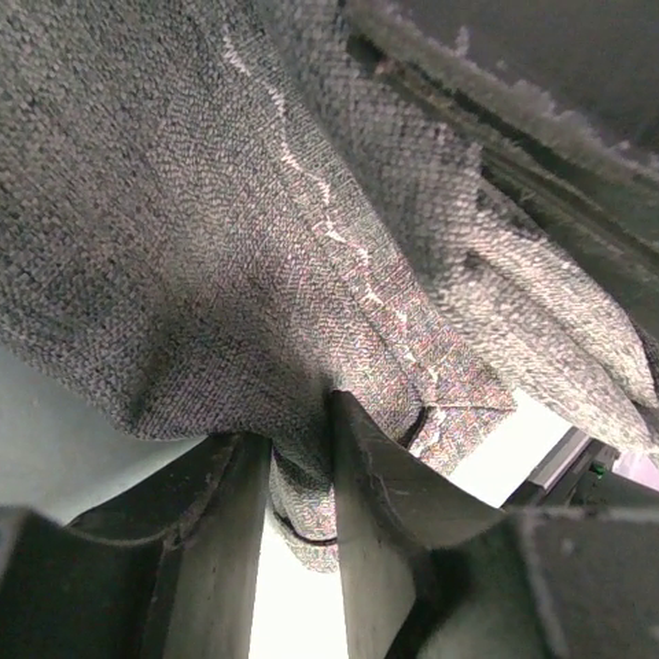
**How far left or right should I steer the arm to line up with the cloth near (132, 172)? Reply in plain English.**
Maybe 1.1 inches to the left.

**Camera-to-cloth near (132, 172) range? Reply in plain English.**
The cloth near (132, 172) sits about 4.0 inches away.

